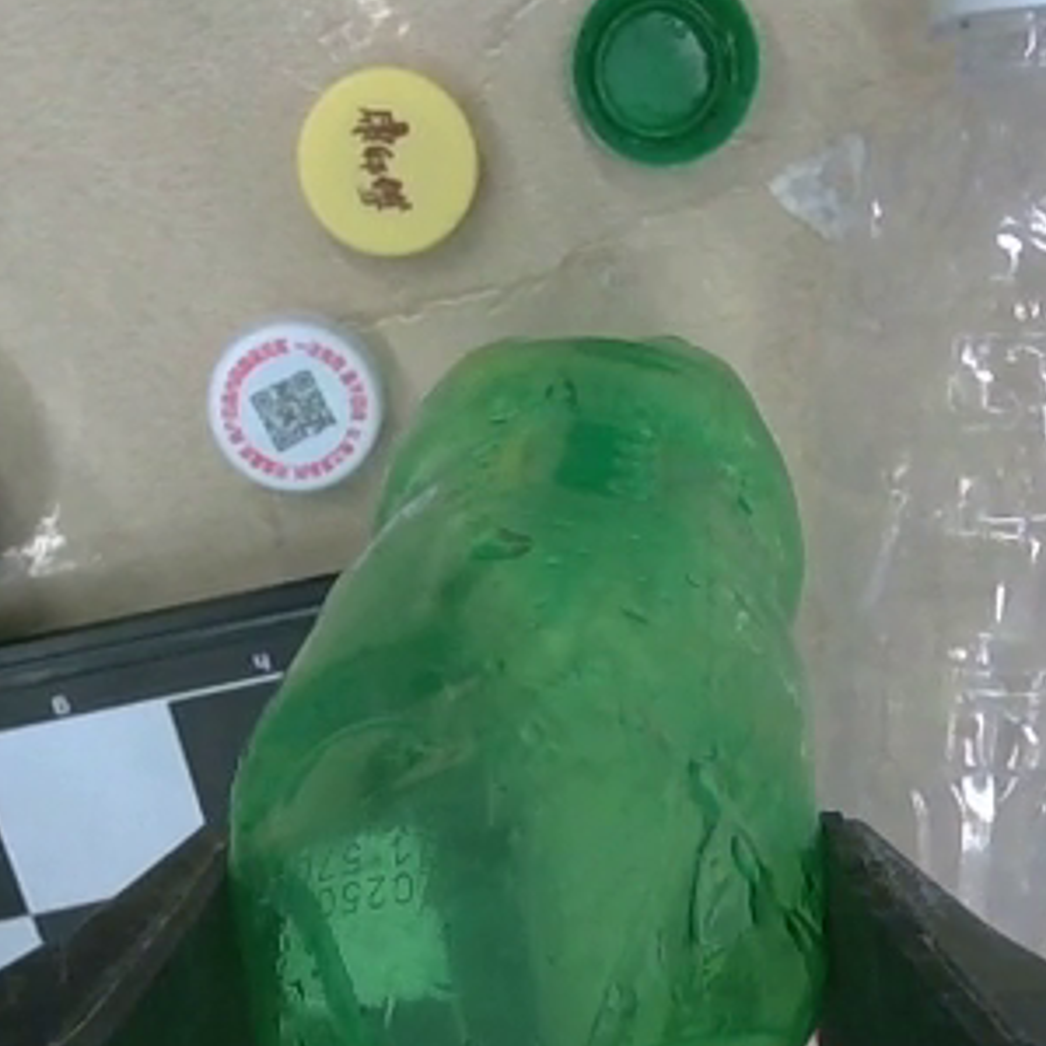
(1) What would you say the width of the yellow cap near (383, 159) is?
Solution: Roughly 1.1 inches
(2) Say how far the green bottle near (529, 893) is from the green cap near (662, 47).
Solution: Roughly 6.6 inches
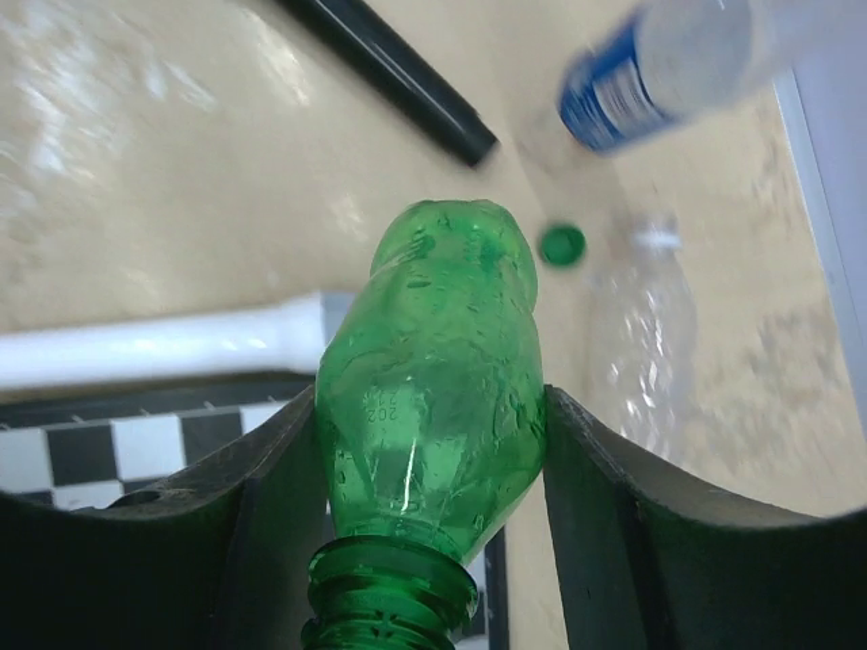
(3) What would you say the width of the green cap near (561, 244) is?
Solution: Roughly 1.2 inches
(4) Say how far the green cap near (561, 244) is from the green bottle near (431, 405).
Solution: Roughly 10.7 inches
